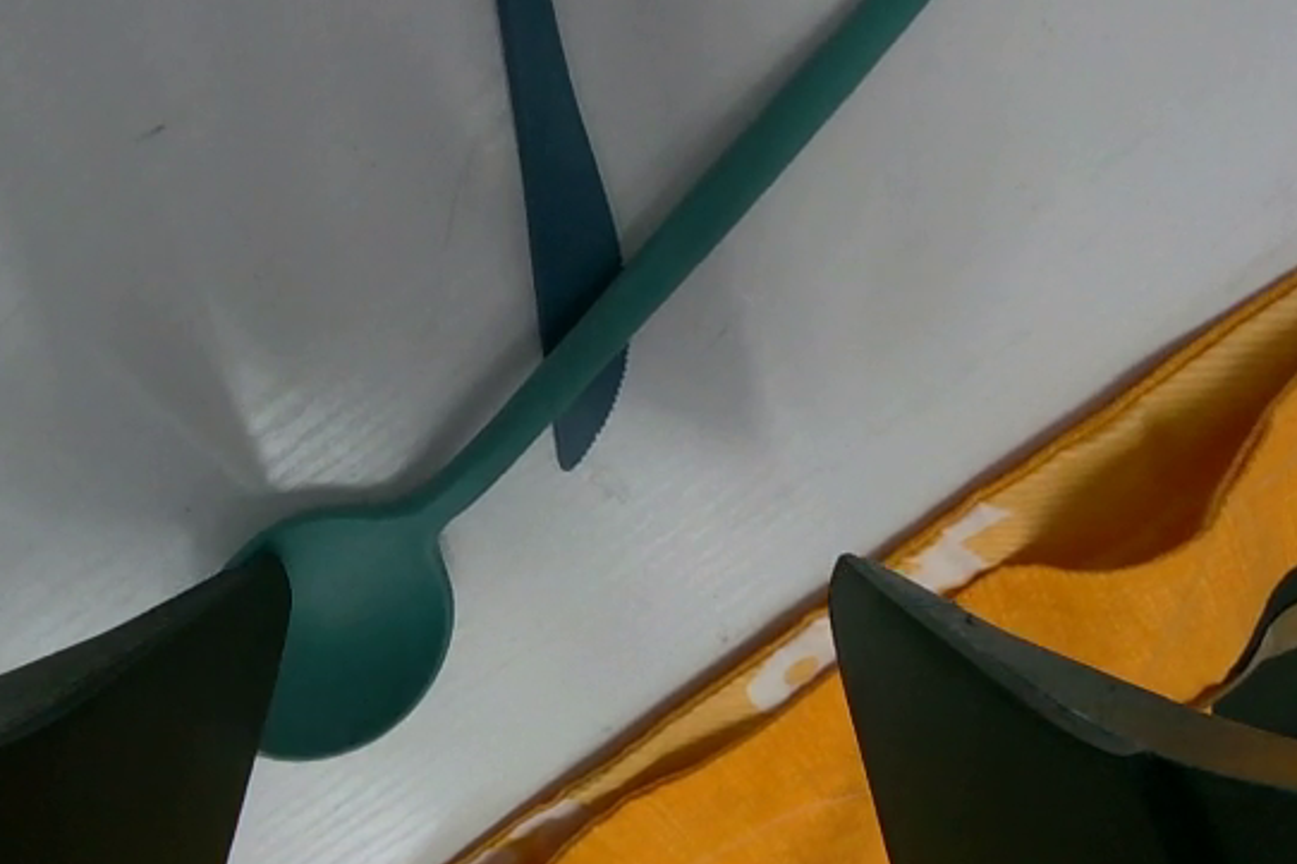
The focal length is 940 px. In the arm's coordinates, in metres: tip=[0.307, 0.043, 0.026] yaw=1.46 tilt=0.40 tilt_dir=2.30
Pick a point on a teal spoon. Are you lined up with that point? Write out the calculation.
Teal spoon: pixel (372, 592)
Spot straight below the gripper: (529, 514)
Offset right in the image ≈ -0.029 m
Offset up in the image ≈ -0.005 m
Image right, in the arm's axes = (cos(yaw), sin(yaw)) = (cos(1.46), sin(1.46)) = (0.111, 0.994)
Image up, in the arm's axes = (-sin(yaw), cos(yaw)) = (-0.994, 0.111)
Move = offset right × image right + offset up × image up = -0.029 × (0.111, 0.994) + (-0.005) × (-0.994, 0.111) = (0.002, -0.029) m
New position = tip + move = (0.307, 0.043) + (0.002, -0.029) = (0.309, 0.014) m
Length of the move = √(0.002² + (-0.029)²) = 0.029 m
Lined up (within 0.02 m)? 0.029 ≥ 0.02, so no
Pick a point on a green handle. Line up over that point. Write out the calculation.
Green handle: pixel (829, 77)
Spot straight below the gripper: (529, 514)
Offset right in the image ≈ 0.043 m
Offset up in the image ≈ 0.071 m
Image right, in the arm's axes = (cos(yaw), sin(yaw)) = (cos(1.46), sin(1.46)) = (0.111, 0.994)
Image up, in the arm's axes = (-sin(yaw), cos(yaw)) = (-0.994, 0.111)
Move = offset right × image right + offset up × image up = 0.043 × (0.111, 0.994) + 0.071 × (-0.994, 0.111) = (-0.066, 0.051) m
New position = tip + move = (0.307, 0.043) + (-0.066, 0.051) = (0.241, 0.094) m
Length of the move = √((-0.066)² + 0.051²) = 0.083 m
Lined up already (within 0.02 m)? 0.083 ≥ 0.02, so no
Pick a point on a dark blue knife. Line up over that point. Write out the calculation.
Dark blue knife: pixel (573, 238)
Spot straight below the gripper: (529, 514)
Offset right in the image ≈ 0.007 m
Offset up in the image ≈ 0.050 m
Image right, in the arm's axes = (cos(yaw), sin(yaw)) = (cos(1.46), sin(1.46)) = (0.111, 0.994)
Image up, in the arm's axes = (-sin(yaw), cos(yaw)) = (-0.994, 0.111)
Move = offset right × image right + offset up × image up = 0.007 × (0.111, 0.994) + 0.050 × (-0.994, 0.111) = (-0.049, 0.013) m
New position = tip + move = (0.307, 0.043) + (-0.049, 0.013) = (0.258, 0.056) m
Length of the move = √((-0.049)² + 0.013²) = 0.051 m
Lined up already (within 0.02 m)? 0.051 ≥ 0.02, so no
